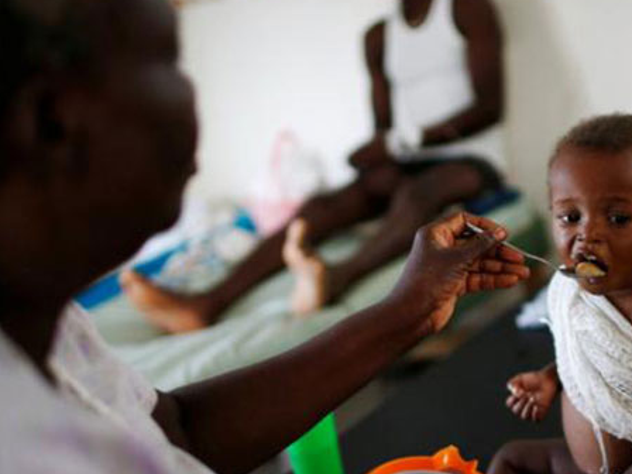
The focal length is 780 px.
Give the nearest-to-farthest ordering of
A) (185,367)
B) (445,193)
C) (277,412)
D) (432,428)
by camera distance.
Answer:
1. (277,412)
2. (432,428)
3. (185,367)
4. (445,193)

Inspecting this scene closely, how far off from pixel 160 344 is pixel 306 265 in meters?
0.44

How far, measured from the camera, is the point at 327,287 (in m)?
2.14

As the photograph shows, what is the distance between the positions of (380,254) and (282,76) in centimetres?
129

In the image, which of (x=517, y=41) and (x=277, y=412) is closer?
(x=277, y=412)

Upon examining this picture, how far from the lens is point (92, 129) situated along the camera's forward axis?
21.0 inches

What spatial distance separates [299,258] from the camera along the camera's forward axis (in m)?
2.13

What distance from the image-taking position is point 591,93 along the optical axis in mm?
2496

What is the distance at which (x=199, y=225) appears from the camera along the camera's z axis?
3.28m

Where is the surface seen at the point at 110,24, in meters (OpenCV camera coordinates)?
(-0.13, -0.14, 0.53)

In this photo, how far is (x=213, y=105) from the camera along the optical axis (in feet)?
11.7

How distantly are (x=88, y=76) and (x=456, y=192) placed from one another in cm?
201

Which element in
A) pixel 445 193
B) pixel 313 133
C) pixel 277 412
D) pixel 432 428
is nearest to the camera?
pixel 277 412

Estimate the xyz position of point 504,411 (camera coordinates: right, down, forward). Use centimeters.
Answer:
(30, 28, 123)

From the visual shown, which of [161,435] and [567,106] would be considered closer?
[161,435]

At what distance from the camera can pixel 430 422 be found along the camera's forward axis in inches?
49.0

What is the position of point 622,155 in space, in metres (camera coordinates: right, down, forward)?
(0.35, -0.09, 0.86)

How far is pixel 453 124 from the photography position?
2.59m

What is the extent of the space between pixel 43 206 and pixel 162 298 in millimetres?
1791

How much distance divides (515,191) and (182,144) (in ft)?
7.08

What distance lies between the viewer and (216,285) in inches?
96.8

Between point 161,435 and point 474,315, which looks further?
point 474,315

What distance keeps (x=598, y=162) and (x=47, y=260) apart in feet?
1.99
